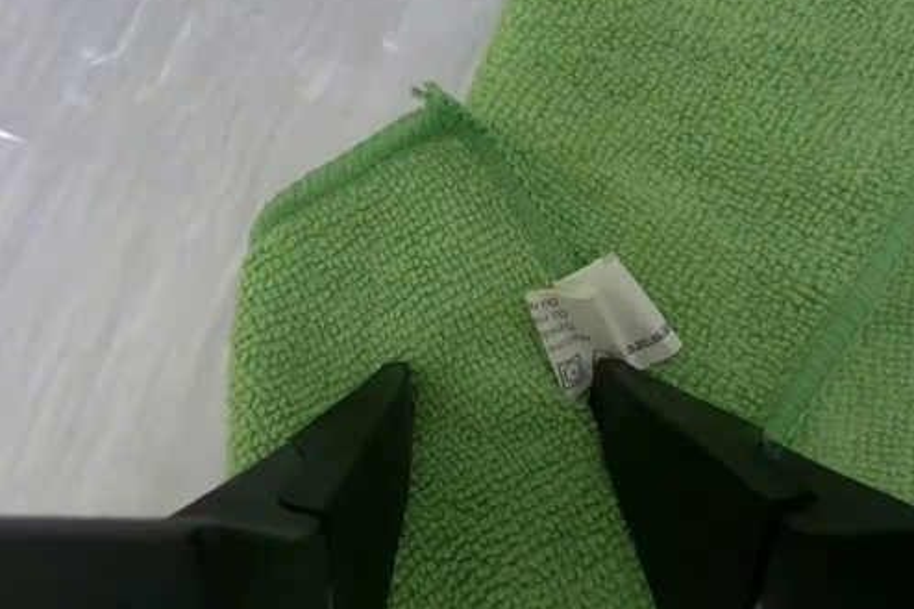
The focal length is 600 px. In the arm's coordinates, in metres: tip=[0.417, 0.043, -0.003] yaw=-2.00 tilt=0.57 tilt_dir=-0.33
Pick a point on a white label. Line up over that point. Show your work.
White label: at (602, 328)
Spot straight below the gripper: (502, 400)
Offset right in the image ≈ 0.019 m
Offset up in the image ≈ 0.012 m
Image right, in the arm's axes = (cos(yaw), sin(yaw)) = (cos(-2.00), sin(-2.00)) = (-0.416, -0.909)
Image up, in the arm's axes = (-sin(yaw), cos(yaw)) = (0.909, -0.416)
Move = offset right × image right + offset up × image up = 0.019 × (-0.416, -0.909) + 0.012 × (0.909, -0.416) = (0.003, -0.022) m
Goal = tip + move = (0.417, 0.043) + (0.003, -0.022) = (0.420, 0.021) m
Length of the move = √(0.003² + (-0.022)²) = 0.022 m
Already lined up (within 0.02 m)? 0.022 ≥ 0.02, so no
